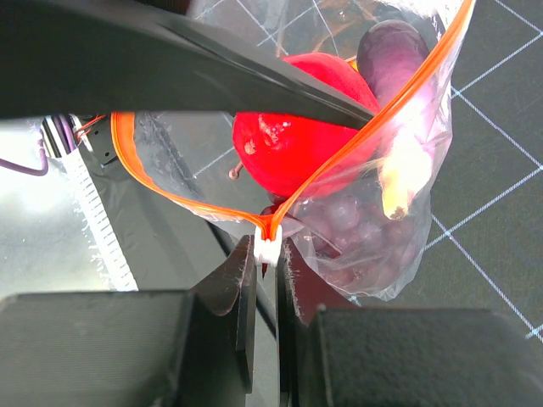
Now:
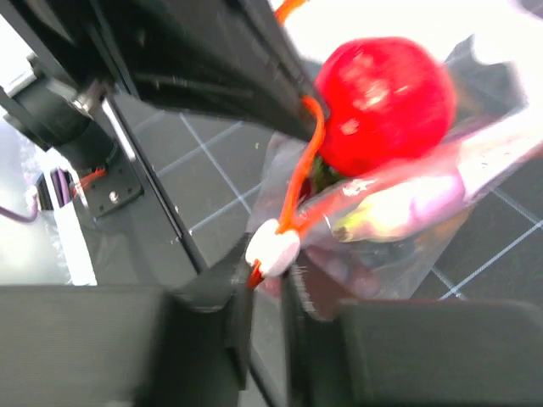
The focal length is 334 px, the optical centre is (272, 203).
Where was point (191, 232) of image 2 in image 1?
[196, 177]
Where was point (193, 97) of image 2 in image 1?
moved
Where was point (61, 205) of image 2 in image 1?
[68, 152]
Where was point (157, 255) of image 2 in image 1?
[165, 200]
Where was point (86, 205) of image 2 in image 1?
[91, 152]
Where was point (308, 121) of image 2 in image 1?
moved
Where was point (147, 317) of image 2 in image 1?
on the gripper
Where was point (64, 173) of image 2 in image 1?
[65, 117]
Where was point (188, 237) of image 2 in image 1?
[193, 182]
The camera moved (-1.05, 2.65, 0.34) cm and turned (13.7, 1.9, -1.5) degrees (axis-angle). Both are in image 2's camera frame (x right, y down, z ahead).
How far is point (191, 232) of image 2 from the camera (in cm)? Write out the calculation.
In image 1: (196, 177)
Lens distortion: small
Corrected for the turn = (196, 177) rotated by (-13.7, -1.9, 1.5) degrees = (183, 255)
Shift in y = 255 − 232 = 23 px
Pixels from centre = 255 − 203 = 52 px
Depth = (focal length × move down − pixels from centre × move ahead) ÷ shift = (334 × 2.65 − 52 × 0.34) ÷ 23 = (885.1 − 17.68) ÷ 23 = 867.42 ÷ 23 = 37.7 cm
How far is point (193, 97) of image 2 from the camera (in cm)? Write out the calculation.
In image 1: it moved, so can't triangulate
Estimated depth ≈ 14.6 cm
